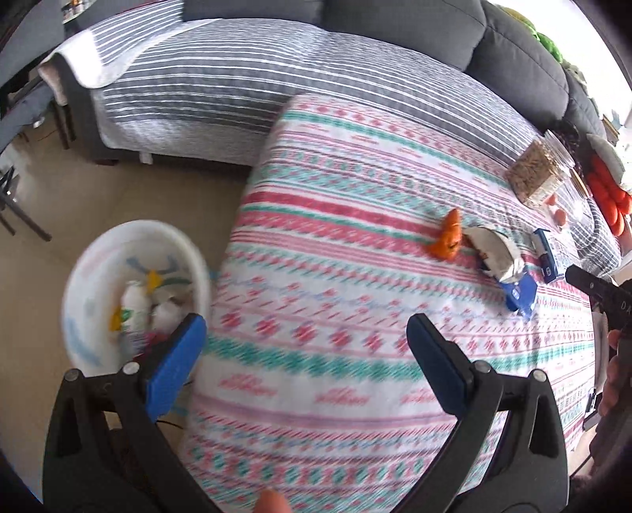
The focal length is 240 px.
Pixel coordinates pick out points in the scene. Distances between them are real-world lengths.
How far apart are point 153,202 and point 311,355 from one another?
63.7cm

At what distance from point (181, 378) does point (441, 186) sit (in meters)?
0.342

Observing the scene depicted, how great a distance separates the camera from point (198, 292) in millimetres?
189

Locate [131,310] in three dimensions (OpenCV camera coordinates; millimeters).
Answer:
(-210, 75, 231)

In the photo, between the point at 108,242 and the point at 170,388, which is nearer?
the point at 170,388

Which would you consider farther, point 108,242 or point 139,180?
point 139,180

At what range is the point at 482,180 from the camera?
0.319m

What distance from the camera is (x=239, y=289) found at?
188 millimetres

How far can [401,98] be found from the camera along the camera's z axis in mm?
350

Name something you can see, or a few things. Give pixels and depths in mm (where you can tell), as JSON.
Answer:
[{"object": "patterned table", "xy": [356, 316], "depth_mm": 188}, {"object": "white trash bin", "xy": [95, 276]}]

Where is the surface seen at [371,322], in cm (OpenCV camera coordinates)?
(5.3, 6.1, 18.7)

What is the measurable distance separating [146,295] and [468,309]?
1.206 ft

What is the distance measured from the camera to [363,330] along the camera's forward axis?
18.3cm

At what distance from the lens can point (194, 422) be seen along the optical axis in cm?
13.3

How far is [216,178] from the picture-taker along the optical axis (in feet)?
2.129

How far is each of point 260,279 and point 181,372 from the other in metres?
0.118

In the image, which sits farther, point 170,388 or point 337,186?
point 337,186

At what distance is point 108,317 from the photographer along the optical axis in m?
0.226
